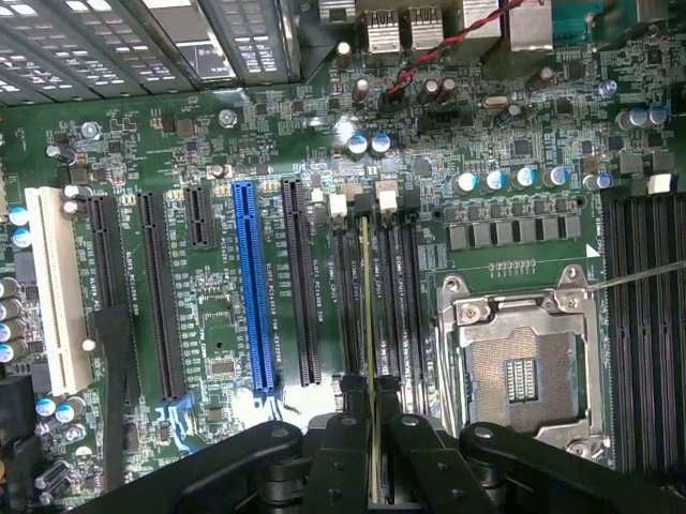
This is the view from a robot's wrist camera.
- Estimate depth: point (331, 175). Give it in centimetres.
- 18.7 cm.
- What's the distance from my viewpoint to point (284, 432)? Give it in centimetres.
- 10.2 cm.
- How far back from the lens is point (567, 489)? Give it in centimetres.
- 8.1 cm.
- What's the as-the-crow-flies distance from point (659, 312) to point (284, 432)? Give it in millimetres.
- 188 mm.
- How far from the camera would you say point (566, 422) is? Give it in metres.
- 0.195 m.
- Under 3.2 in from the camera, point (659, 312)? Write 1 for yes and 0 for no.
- 0
